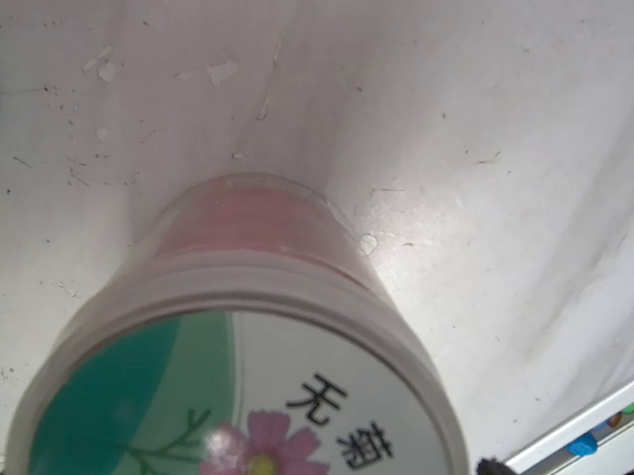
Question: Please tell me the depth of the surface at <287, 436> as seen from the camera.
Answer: 7.4 centimetres

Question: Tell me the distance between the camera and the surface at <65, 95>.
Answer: 13.2 centimetres

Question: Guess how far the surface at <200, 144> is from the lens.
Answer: 14.2 centimetres

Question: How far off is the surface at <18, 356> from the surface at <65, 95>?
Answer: 9.7 centimetres

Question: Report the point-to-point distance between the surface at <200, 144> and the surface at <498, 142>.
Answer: 9.8 centimetres

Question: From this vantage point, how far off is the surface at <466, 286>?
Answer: 16.9 centimetres

